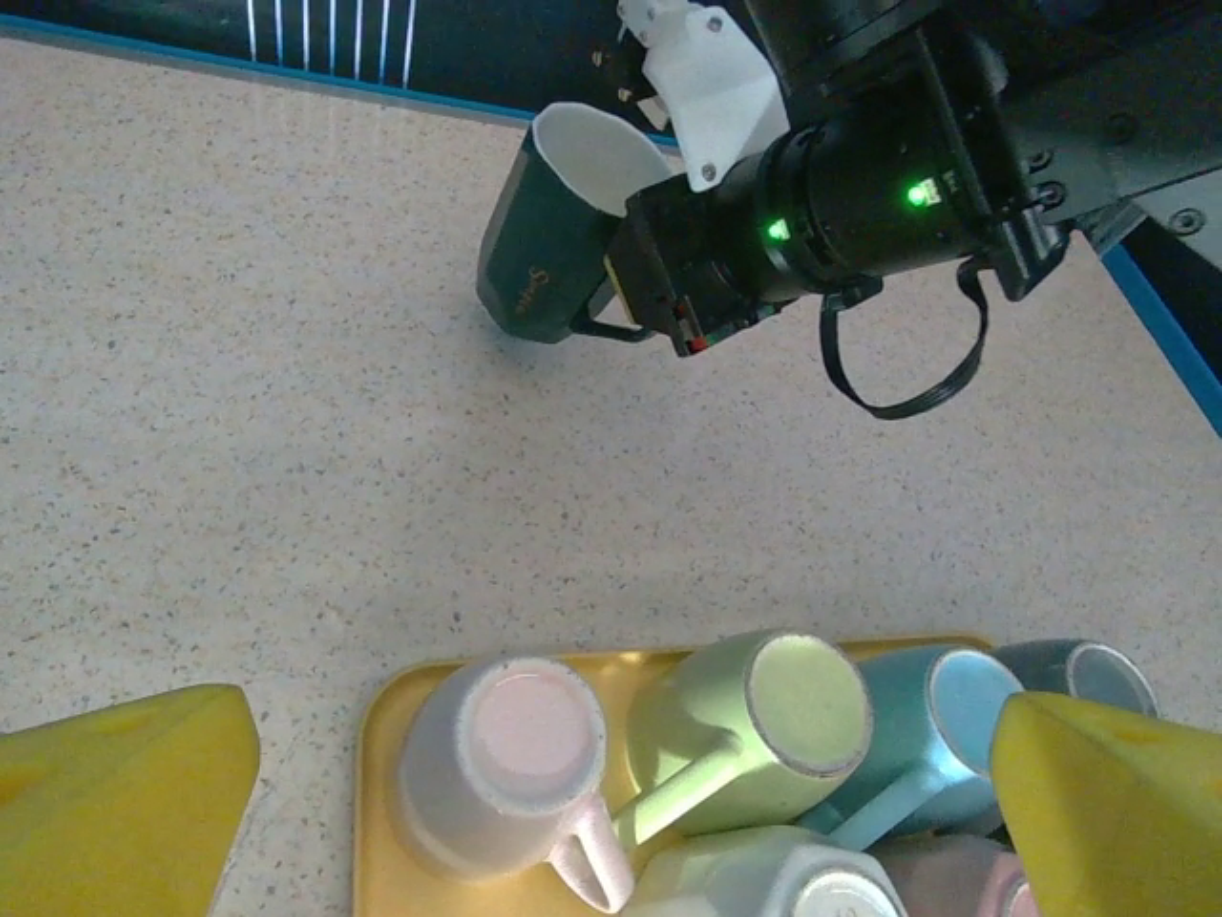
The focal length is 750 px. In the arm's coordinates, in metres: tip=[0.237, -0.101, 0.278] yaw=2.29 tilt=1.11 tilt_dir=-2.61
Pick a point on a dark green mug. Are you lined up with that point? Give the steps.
Dark green mug: at (545, 258)
Spot straight below the gripper: (404, 887)
Error right in the picture ≈ 0.014 m
Error up in the picture ≈ 0.260 m
Picture right, in the arm's axes = (cos(yaw), sin(yaw)) = (cos(2.29), sin(2.29)) = (-0.659, 0.752)
Picture up, in the arm's axes = (-sin(yaw), cos(yaw)) = (-0.752, -0.659)
Move = error right · picture right + error up · picture up = 0.014 · (-0.659, 0.752) + 0.260 · (-0.752, -0.659) = (-0.205, -0.161) m
Target = tip + move = (0.237, -0.101) + (-0.205, -0.161) = (0.032, -0.262) m
Distance to move = √((-0.205)² + (-0.161)²) = 0.261 m
Lined up (within 0.02 m)? 0.261 ≥ 0.02, so no
